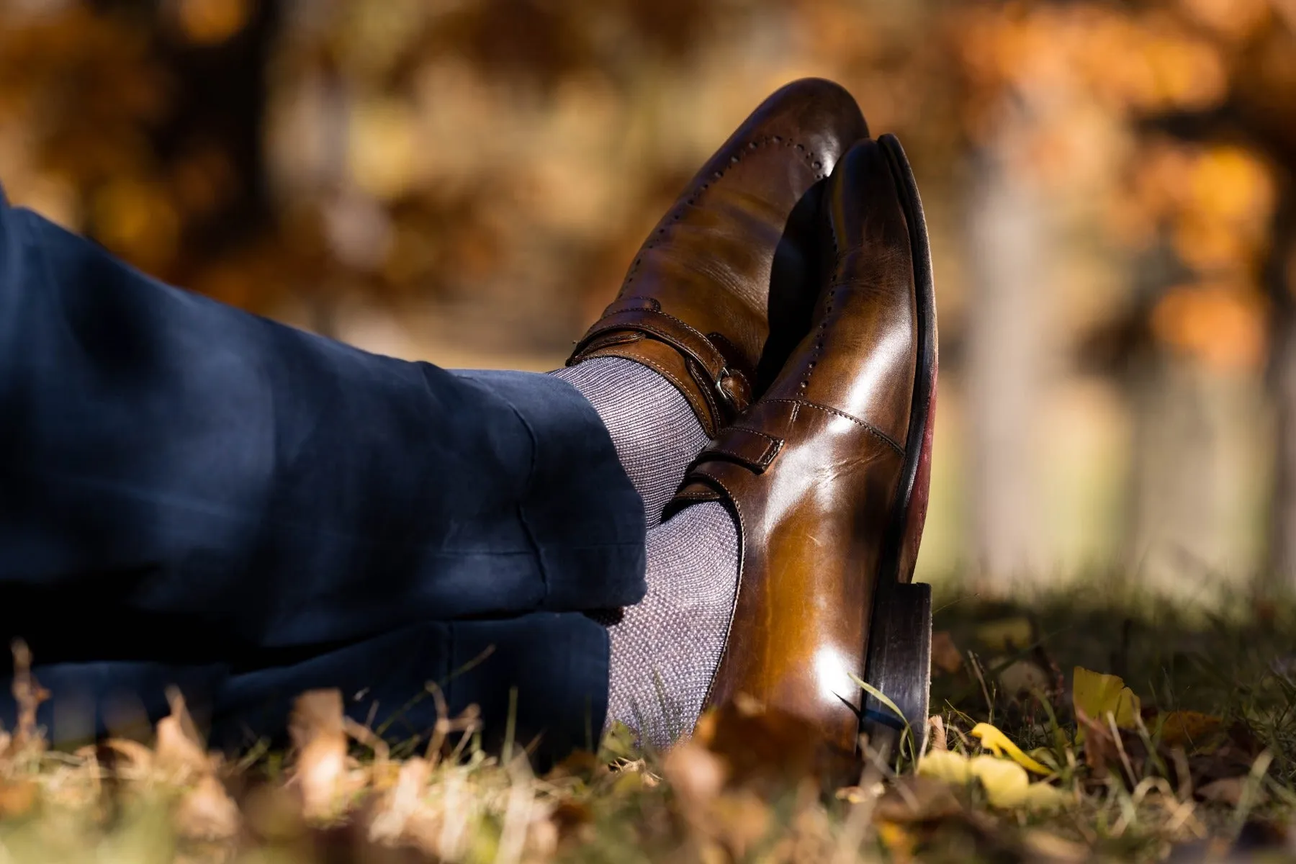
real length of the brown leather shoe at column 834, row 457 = 0.270 m
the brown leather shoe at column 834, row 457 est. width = 0.098 m
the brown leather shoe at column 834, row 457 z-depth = 0.891 m
